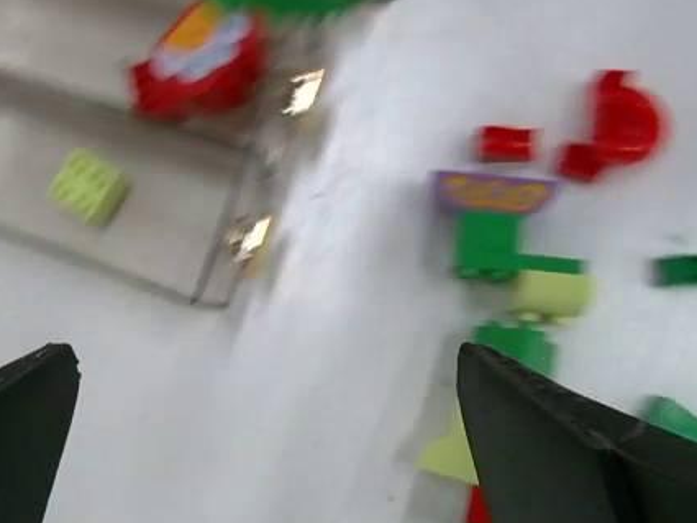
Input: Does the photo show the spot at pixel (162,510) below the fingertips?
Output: Yes.
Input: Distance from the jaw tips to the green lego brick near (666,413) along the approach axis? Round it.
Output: Roughly 7 centimeters.
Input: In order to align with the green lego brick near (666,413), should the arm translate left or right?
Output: It's right for the green lego brick near (666,413).
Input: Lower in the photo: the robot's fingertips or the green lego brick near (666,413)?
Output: The green lego brick near (666,413) is lower in the photo.
